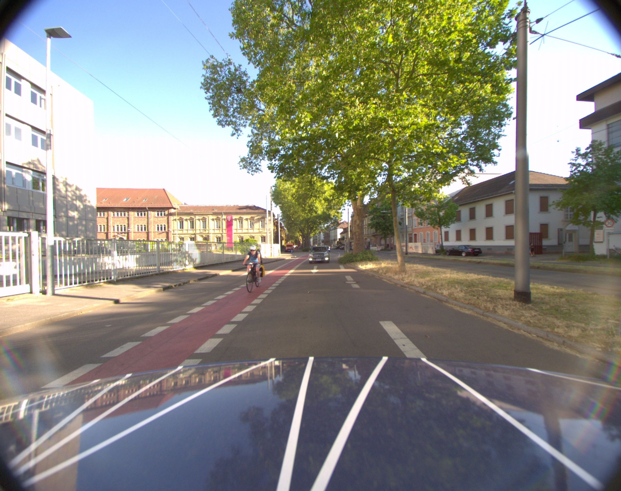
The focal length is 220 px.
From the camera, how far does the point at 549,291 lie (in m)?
6.70

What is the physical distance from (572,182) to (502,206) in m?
13.8

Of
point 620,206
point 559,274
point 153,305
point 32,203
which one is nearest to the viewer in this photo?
point 153,305

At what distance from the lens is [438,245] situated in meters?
40.8

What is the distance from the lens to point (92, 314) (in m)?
6.06

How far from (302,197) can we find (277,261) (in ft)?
27.7

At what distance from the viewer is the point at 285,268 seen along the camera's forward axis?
17208mm

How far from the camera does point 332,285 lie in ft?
29.2

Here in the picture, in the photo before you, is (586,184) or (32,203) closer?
(586,184)

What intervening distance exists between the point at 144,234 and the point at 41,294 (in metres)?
55.8

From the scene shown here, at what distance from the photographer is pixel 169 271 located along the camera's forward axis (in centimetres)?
1353

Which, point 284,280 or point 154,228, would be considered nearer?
point 284,280

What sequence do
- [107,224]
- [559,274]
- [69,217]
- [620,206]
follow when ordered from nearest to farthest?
[559,274] < [620,206] < [69,217] < [107,224]

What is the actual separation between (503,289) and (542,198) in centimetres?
3006

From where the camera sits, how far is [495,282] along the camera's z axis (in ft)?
27.1

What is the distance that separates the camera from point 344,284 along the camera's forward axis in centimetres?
918

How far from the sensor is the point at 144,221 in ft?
173

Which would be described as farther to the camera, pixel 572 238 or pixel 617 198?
pixel 572 238

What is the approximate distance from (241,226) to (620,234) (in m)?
57.2

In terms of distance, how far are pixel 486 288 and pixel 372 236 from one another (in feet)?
230

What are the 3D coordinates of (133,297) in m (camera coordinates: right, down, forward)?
(-6.29, 1.75, 7.69)

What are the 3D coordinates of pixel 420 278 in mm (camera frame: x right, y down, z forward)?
(4372, 1212, 8735)

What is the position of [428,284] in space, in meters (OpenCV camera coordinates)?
(4.07, 1.27, 7.58)
